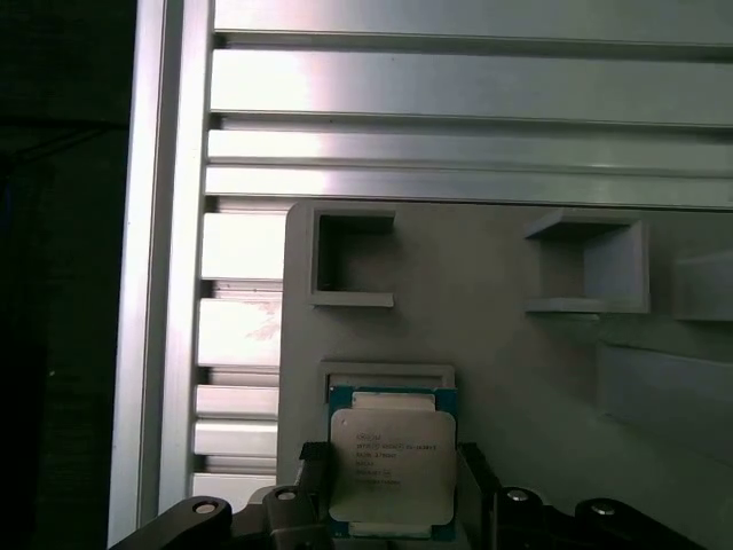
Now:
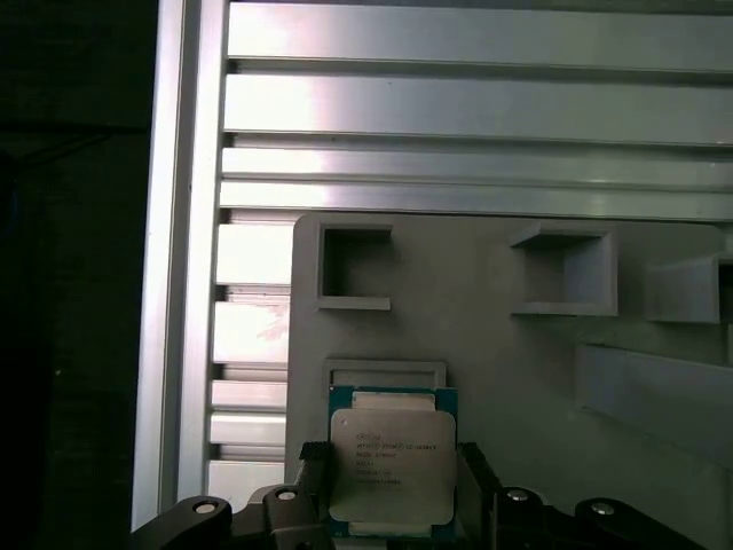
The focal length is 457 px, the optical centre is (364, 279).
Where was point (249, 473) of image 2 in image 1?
[235, 486]
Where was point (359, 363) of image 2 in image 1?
[358, 366]
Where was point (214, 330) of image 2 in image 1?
[199, 330]
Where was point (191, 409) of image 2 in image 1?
[174, 417]
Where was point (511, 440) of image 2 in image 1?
[526, 451]
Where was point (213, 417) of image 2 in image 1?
[198, 426]
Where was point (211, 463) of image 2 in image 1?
[195, 476]
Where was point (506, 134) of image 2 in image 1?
[520, 115]
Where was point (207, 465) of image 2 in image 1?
[191, 478]
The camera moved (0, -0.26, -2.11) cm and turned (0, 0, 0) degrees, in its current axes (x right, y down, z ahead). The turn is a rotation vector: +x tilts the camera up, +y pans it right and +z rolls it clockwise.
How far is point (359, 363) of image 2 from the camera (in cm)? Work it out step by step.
In image 1: (358, 366)
Lens distortion: small
Corrected for the turn = (358, 366) rotated by (0, 0, 0) degrees = (358, 366)
Disparity in y = 366 - 363 = 3 px, too small to triangulate
Depth: about 21.3 cm
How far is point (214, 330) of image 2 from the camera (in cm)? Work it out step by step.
In image 1: (199, 330)
Lens distortion: small
Corrected for the turn = (199, 330) rotated by (0, 0, 0) degrees = (199, 330)
Disparity in x = 199 - 214 = -15 px
Pixels from centre = 199 - 364 = -165 px
Depth = (focal length * move right - pixels from centre * move ahead) / disparity = (457 * 0 - (-165) * (-2.11)) / (-15) = (0 - 348.15) / (-15) = -348.15 / (-15) = 23.2 cm
